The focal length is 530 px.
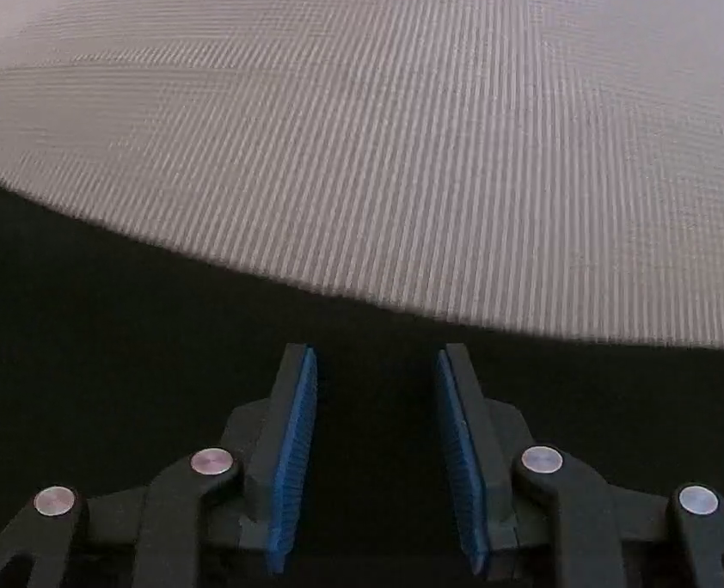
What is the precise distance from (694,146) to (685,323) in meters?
0.071

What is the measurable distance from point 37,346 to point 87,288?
25 millimetres

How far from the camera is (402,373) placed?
0.451 ft

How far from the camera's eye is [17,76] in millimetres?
194

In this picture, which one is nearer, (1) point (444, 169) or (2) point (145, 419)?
(2) point (145, 419)

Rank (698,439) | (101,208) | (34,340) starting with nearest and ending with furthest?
(698,439)
(34,340)
(101,208)

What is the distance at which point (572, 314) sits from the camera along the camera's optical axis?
14.4 centimetres

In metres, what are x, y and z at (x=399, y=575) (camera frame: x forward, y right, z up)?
(0.117, 0.009, -0.070)

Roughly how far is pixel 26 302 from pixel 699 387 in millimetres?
208

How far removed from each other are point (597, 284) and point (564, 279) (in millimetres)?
10

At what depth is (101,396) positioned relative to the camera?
13.8cm

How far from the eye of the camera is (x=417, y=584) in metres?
0.116

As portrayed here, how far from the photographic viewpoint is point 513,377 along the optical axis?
136 millimetres

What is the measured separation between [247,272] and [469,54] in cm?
11.4

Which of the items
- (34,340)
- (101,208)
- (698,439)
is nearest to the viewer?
(698,439)

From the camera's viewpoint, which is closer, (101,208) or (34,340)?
(34,340)

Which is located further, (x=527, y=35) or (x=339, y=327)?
(x=527, y=35)

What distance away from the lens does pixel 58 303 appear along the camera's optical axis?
0.149 meters

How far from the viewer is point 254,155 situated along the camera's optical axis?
0.169 meters

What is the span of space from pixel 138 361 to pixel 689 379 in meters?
0.157

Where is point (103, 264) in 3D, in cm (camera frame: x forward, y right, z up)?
(15.4, -8.1, 0.7)

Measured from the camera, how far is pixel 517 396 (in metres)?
0.134

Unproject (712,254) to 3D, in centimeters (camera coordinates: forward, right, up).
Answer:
(14.7, 11.5, 0.9)
